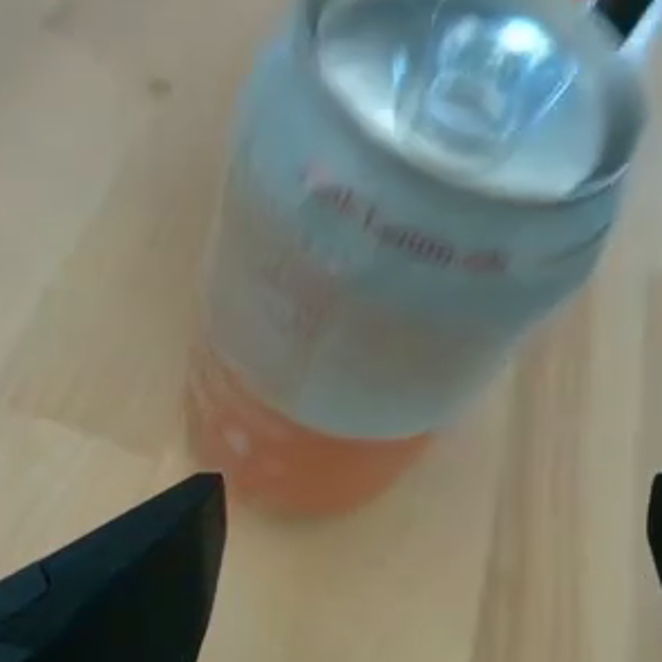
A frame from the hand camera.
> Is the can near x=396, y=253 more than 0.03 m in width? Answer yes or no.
yes
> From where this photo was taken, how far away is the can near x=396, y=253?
10.0 cm
